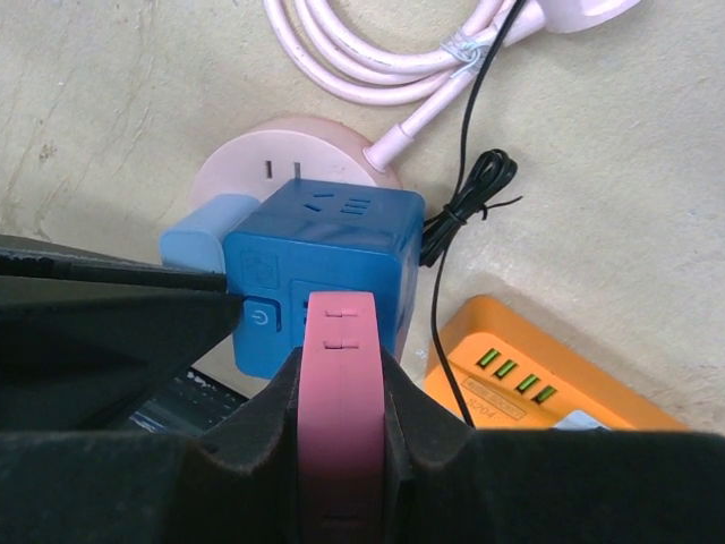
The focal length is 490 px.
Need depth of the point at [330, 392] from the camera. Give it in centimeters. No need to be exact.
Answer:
The point at [330, 392] sits 10 centimeters from the camera.
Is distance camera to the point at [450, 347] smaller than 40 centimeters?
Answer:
Yes
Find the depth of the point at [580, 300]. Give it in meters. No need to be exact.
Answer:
The distance between the lens and the point at [580, 300] is 0.23 meters.
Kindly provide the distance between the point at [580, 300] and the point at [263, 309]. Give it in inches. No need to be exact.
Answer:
The distance of the point at [580, 300] from the point at [263, 309] is about 6 inches.
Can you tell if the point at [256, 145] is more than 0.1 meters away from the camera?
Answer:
Yes
